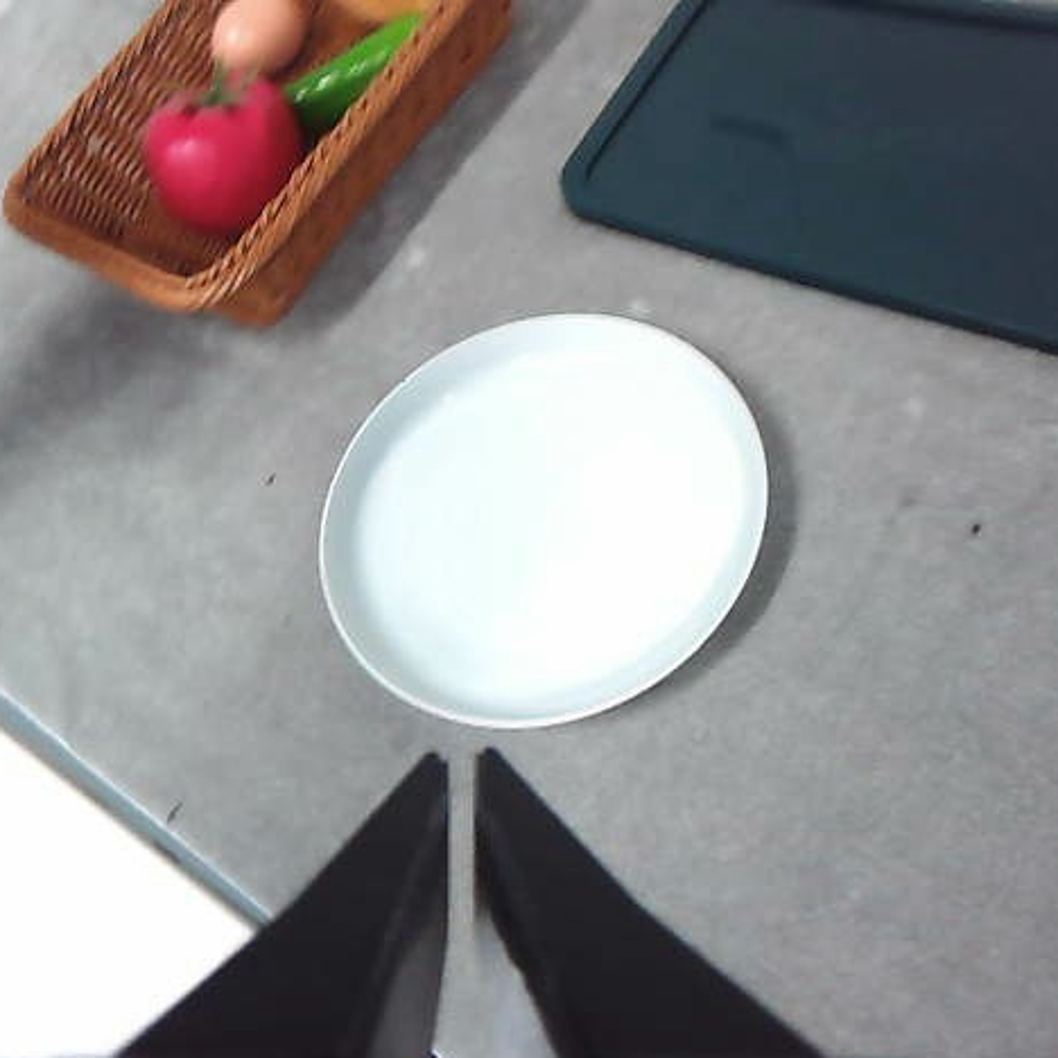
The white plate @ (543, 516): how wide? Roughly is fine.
about 19 cm
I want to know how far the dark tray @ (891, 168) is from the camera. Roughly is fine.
about 44 cm
